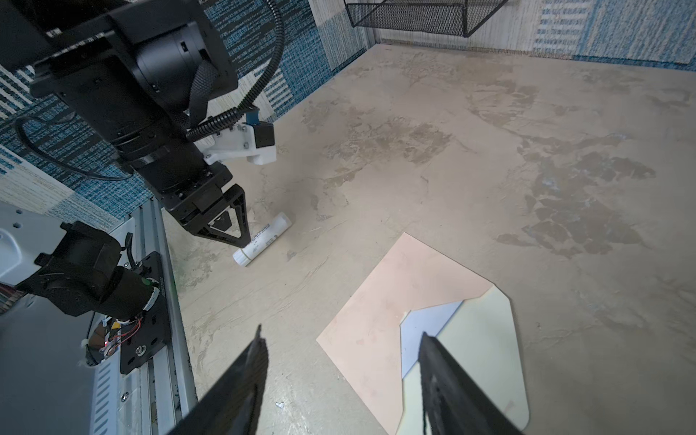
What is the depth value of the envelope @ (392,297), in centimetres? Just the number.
27.4
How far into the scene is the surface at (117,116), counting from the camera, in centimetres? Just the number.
18.9
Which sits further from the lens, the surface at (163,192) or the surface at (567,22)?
surface at (567,22)
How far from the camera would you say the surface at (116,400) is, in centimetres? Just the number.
31.5
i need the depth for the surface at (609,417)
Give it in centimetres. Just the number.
17.5
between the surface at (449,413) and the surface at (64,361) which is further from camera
surface at (64,361)
